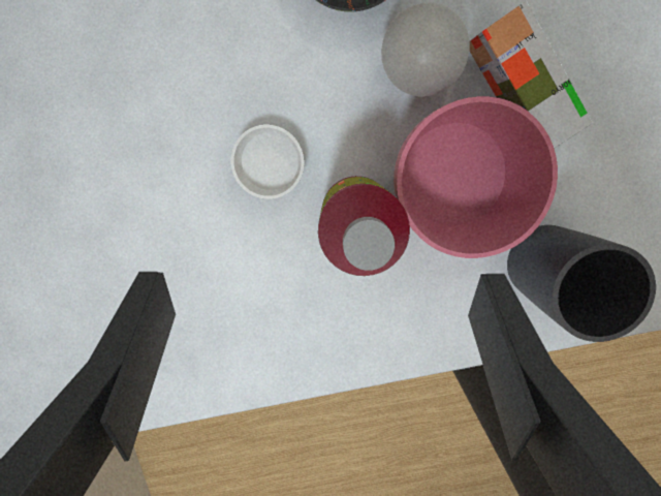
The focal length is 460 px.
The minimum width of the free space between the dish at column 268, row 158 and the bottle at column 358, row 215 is 2.6 centimeters.
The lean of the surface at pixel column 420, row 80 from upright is 40°.
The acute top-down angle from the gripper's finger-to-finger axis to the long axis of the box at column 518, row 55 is 55°.
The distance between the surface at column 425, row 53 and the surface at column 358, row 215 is 13.4 centimeters.
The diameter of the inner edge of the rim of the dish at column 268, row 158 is 5.7 centimeters.
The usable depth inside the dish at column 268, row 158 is 1.6 centimeters.
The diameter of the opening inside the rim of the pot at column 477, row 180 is 11.2 centimeters.
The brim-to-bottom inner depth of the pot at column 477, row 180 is 6.6 centimeters.
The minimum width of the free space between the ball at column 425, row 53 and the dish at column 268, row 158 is 8.9 centimeters.
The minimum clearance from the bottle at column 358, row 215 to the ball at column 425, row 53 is 7.3 centimeters.
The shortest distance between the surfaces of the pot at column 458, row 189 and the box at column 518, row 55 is 0.5 centimeters.
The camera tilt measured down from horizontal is 78°.
